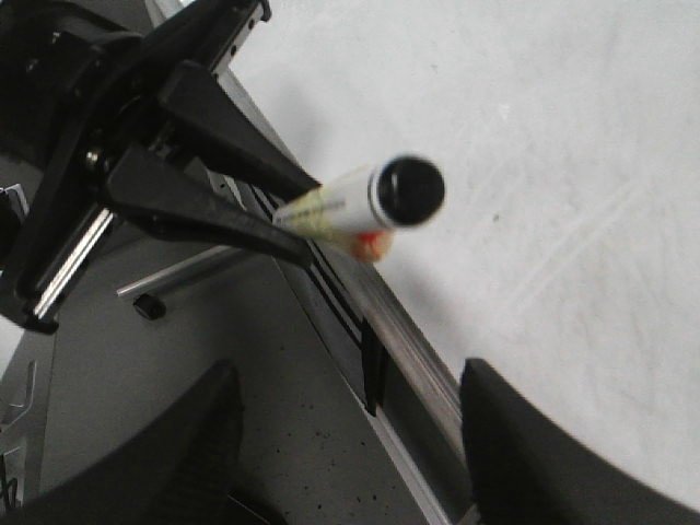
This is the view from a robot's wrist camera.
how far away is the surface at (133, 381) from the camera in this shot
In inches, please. 46.8 in.
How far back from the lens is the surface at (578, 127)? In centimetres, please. 21.5 cm.
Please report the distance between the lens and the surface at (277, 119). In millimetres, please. 345 mm.
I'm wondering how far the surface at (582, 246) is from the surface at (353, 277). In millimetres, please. 116 mm.
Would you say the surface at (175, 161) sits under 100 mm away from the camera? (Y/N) N.
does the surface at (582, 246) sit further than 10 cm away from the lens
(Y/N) Y.
